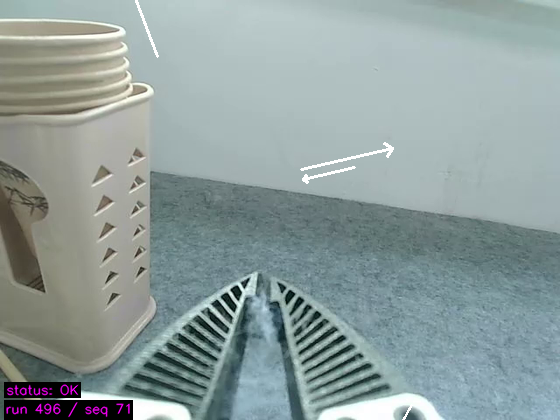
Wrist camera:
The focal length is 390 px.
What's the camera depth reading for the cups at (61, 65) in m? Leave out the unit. 0.16
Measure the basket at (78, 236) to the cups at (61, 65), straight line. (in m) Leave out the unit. 0.08
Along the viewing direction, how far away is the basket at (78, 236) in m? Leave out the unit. 0.19
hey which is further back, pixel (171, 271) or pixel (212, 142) pixel (212, 142)
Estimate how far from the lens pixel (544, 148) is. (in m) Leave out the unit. 0.45
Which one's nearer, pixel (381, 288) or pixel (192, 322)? pixel (192, 322)
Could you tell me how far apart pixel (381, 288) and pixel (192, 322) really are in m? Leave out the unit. 0.26
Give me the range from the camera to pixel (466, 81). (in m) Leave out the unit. 0.42
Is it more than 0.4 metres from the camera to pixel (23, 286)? no
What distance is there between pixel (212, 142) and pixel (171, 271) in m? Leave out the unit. 0.19
